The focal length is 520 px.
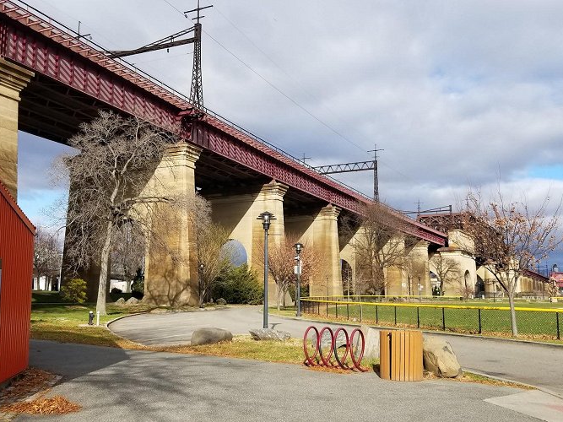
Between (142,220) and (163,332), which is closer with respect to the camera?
(163,332)

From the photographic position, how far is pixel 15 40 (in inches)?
1108

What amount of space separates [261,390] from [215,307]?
3735cm

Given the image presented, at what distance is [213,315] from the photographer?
35331 mm

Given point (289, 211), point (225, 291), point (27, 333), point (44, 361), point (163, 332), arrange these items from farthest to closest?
point (289, 211)
point (225, 291)
point (163, 332)
point (44, 361)
point (27, 333)

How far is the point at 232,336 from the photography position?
62.6 ft

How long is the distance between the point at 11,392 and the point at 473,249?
69.4ft

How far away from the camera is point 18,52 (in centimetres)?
2831

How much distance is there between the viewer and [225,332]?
59.7ft

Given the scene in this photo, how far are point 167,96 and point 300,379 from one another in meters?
32.9

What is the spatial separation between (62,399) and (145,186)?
38.1m

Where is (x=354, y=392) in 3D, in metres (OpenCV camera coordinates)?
(1.41, 3.50, 10.04)

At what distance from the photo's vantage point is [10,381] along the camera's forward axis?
32.0 feet

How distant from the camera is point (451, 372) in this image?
38.1 ft

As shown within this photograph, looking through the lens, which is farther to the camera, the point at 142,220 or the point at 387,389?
the point at 142,220

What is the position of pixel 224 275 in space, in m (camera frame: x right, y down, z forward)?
(-5.99, 6.84, 55.27)

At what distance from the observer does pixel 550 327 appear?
79.3 ft

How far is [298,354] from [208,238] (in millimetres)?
36891

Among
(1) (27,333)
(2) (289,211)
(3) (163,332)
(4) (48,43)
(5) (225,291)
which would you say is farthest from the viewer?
(2) (289,211)

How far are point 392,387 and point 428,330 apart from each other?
42.7ft

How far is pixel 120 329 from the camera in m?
24.0

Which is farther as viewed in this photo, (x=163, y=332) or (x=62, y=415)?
(x=163, y=332)

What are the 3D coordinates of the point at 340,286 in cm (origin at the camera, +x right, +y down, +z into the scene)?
(808, 1034, 7134)
